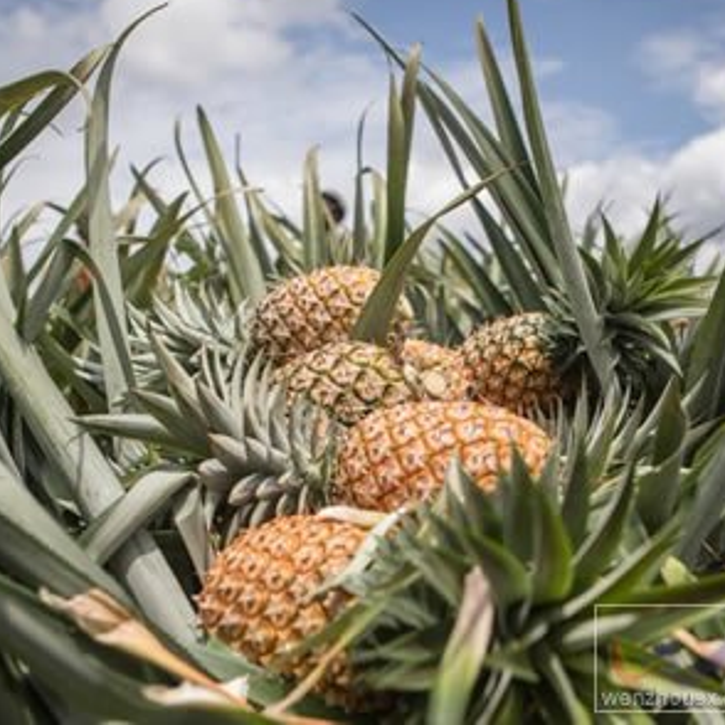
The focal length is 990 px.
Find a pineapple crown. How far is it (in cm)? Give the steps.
Position in the image: (521, 585)
Opposite edges: (358, 669), (669, 531)
Size in pixels = √((669 - 358)² + (669 - 531)²) = 340 px
Physical size ≈ 20.0 cm
Distance = focal length · physical size / size in pixels = 990 · 20.0 / 340 = 58.2 cm
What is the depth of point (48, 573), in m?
0.604
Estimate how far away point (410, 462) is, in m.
0.760
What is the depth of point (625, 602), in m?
0.583
